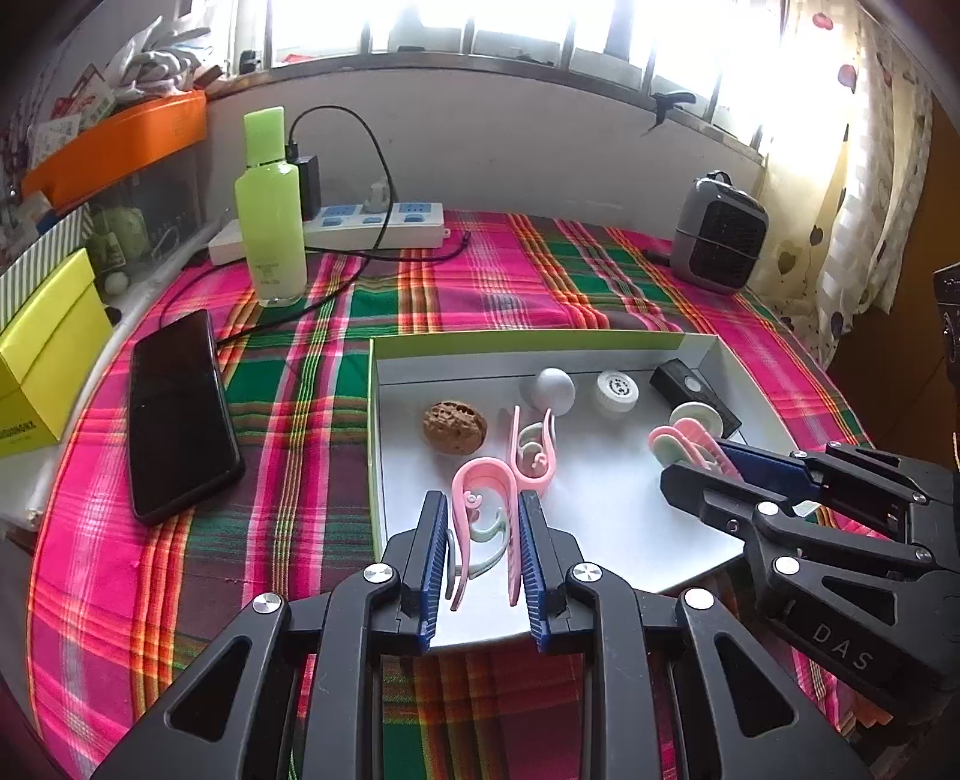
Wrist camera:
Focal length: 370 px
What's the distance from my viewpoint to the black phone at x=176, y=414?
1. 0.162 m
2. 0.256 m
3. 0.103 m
1. 0.162 m
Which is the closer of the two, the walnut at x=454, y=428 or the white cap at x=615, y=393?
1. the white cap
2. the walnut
2. the walnut
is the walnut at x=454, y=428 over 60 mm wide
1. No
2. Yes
1. No
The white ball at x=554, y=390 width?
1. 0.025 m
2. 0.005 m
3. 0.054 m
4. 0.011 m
1. 0.025 m
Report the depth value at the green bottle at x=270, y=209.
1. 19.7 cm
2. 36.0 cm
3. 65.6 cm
1. 19.7 cm
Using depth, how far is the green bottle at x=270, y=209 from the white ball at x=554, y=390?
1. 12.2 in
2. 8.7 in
2. 8.7 in
